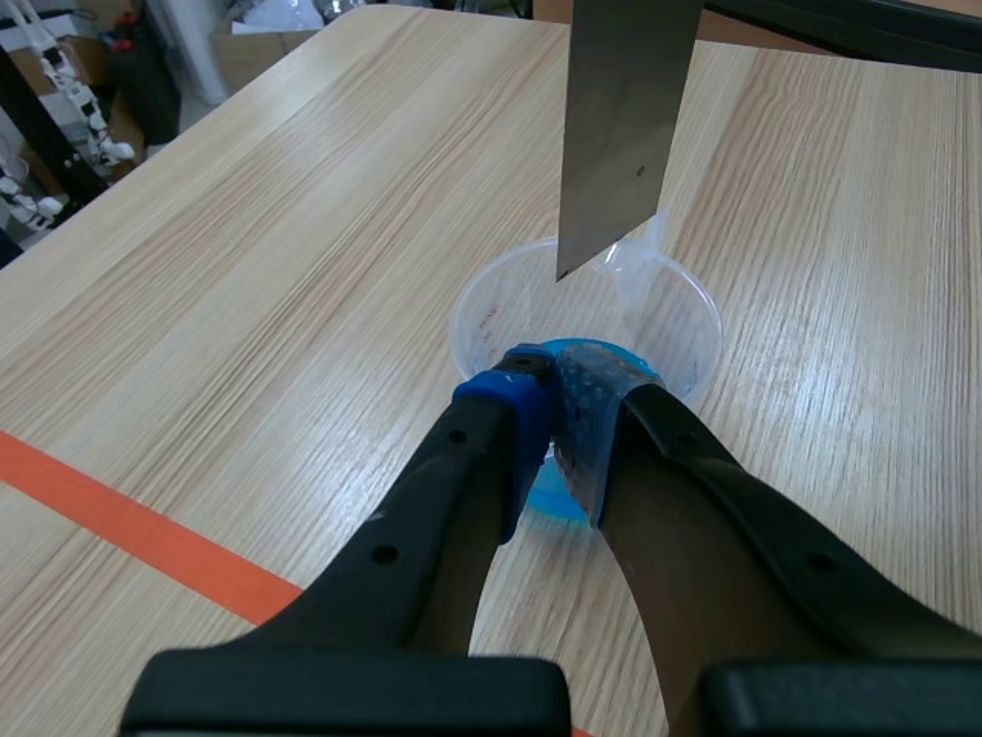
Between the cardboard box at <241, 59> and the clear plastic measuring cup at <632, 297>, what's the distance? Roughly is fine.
90 inches

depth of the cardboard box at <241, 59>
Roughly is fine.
81 inches

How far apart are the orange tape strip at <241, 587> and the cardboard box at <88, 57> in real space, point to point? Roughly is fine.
87 inches

